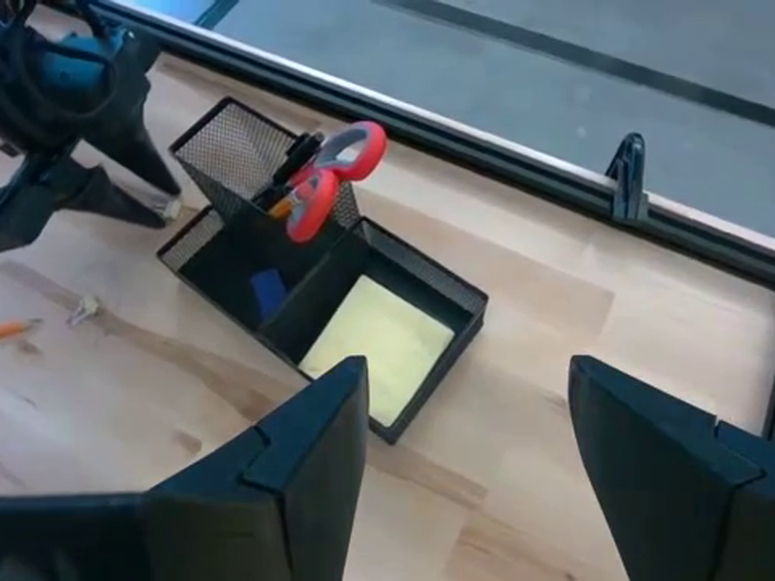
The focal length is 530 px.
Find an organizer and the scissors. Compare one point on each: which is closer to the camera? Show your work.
Organizer: at (231, 244), depth ≈ 40.3 cm
Scissors: at (307, 204), depth ≈ 26.2 cm
Comparison: 26.2 < 40.3
Answer: scissors
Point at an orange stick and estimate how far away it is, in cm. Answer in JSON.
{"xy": [8, 330], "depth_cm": 38.3}
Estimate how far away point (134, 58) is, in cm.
33.6
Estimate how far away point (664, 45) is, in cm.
169.0
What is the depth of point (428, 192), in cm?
42.4
